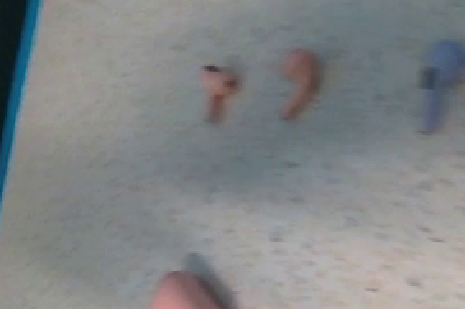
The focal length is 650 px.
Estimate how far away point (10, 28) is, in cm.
72.0
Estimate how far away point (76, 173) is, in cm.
51.2
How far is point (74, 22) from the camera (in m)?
0.566
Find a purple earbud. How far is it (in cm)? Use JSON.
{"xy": [447, 61], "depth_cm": 22.3}
